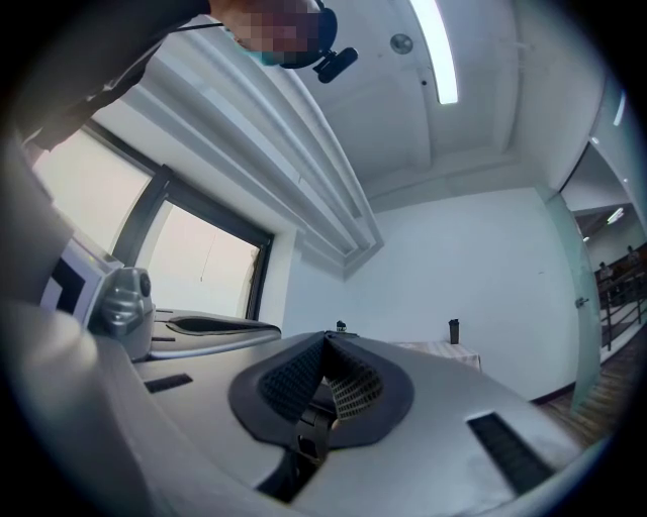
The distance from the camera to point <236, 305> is 97 centimeters.
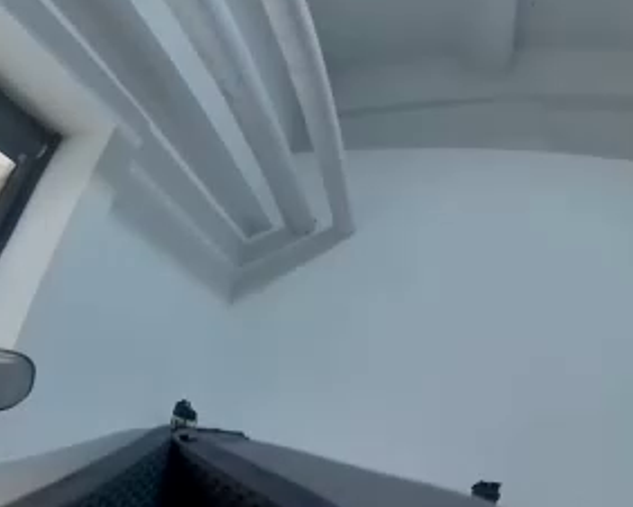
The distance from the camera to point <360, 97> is 213 centimeters.
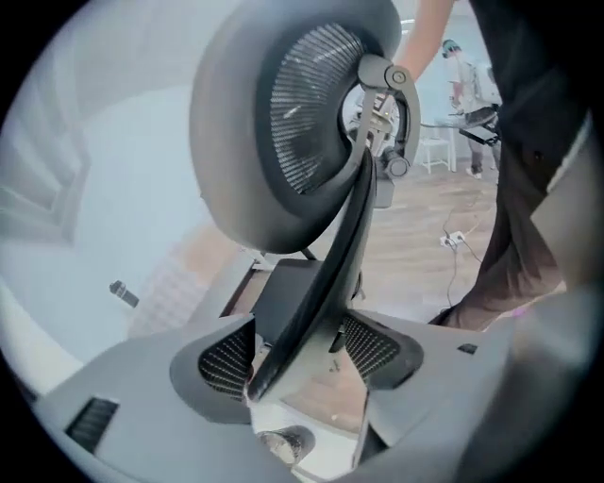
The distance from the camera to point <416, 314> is 71 centimeters.
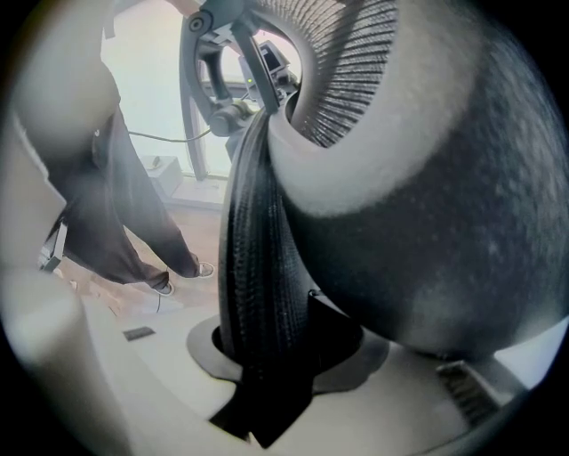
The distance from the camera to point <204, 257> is 93 centimeters.
